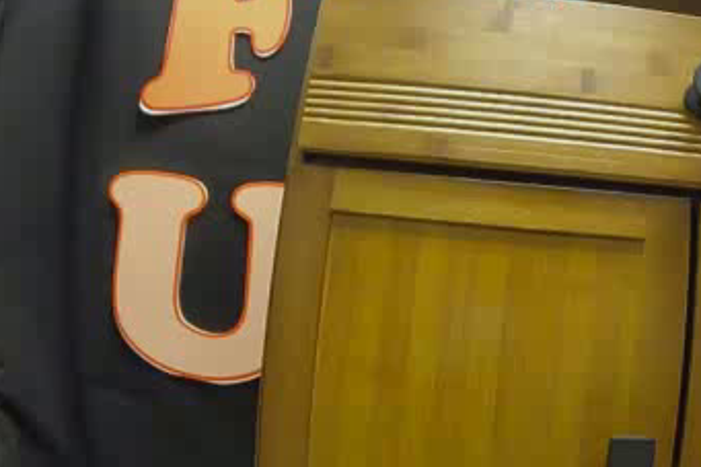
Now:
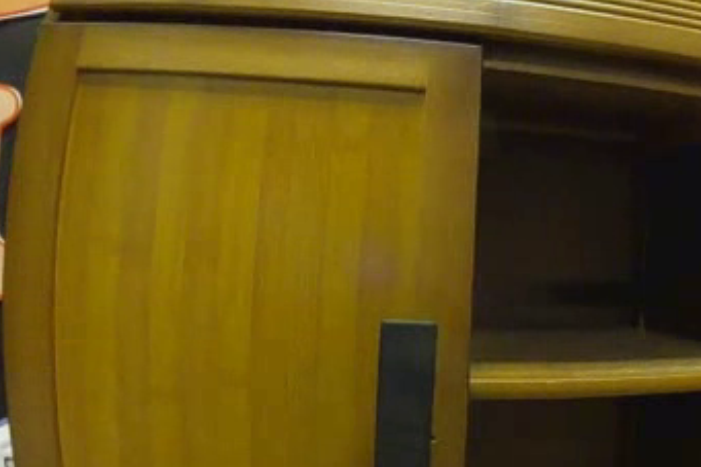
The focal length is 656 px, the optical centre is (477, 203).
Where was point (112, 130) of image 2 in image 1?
[366, 269]
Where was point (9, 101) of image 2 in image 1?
[196, 194]
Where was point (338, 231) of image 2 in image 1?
[570, 360]
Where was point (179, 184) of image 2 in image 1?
[432, 318]
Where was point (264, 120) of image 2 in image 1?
[507, 264]
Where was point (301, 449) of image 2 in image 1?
out of view
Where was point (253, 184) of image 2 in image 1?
[499, 319]
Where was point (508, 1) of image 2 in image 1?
out of view
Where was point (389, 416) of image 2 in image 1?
out of view
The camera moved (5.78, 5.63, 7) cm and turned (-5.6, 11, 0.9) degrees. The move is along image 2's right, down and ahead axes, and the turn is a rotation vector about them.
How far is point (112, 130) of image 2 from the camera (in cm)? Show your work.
Match in image 1: (366, 269)
Lens distortion: too large to triangulate
Depth ≈ 32.9 cm
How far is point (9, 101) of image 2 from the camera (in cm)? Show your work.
Match in image 1: (196, 194)
Lens distortion: too large to triangulate
Depth ≈ 66.9 cm
